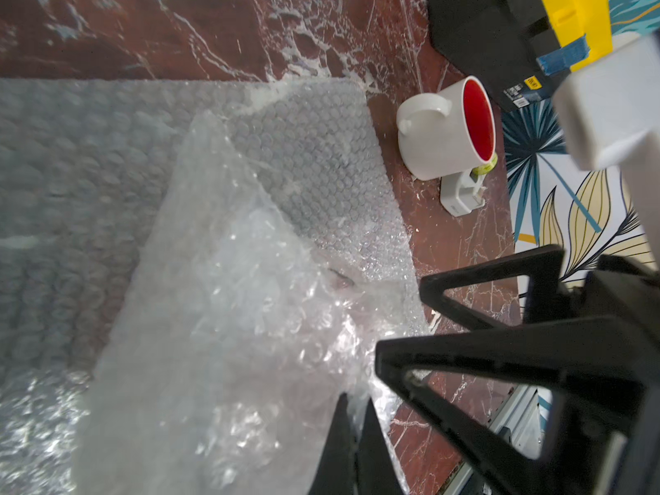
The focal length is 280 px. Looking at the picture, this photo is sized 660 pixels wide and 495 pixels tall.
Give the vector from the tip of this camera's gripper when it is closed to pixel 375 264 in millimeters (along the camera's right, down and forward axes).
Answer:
(38, -34, 183)

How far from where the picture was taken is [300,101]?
23.3 cm

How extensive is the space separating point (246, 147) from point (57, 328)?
5.34 inches

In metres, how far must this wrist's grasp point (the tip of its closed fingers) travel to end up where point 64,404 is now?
0.137

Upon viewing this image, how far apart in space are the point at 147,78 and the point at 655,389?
0.238 metres

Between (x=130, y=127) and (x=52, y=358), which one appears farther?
(x=130, y=127)

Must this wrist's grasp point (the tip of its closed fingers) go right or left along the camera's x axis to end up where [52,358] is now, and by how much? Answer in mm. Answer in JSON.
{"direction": "left", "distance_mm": 133}

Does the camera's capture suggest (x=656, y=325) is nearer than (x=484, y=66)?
Yes

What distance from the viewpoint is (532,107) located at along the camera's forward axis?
56.6 cm

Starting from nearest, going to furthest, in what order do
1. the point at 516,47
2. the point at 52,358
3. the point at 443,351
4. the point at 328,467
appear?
the point at 328,467
the point at 443,351
the point at 52,358
the point at 516,47

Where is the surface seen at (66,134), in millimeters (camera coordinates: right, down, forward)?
(-126, -51, 145)

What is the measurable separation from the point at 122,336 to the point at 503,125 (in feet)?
2.468

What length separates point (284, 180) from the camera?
21.9 cm

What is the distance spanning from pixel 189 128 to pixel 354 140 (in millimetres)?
147

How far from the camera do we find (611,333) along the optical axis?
68 mm

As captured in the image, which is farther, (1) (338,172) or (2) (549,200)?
(2) (549,200)

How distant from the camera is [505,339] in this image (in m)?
0.081

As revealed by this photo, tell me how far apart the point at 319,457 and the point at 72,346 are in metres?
0.131

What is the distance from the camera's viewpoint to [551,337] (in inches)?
2.96

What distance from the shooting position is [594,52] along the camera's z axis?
38.3cm

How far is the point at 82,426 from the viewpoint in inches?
5.54

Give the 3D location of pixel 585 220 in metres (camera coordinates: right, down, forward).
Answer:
(0.516, -0.052, 0.514)

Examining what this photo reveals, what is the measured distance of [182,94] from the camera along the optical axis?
7.02 inches

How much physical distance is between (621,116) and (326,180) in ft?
0.637

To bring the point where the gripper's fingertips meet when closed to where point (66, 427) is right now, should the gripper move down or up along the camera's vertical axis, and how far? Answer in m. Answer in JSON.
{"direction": "down", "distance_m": 0.027}

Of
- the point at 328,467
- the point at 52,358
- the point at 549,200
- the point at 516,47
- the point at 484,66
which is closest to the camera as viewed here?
the point at 328,467

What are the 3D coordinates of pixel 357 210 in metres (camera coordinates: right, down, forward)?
(0.028, -0.033, 0.268)
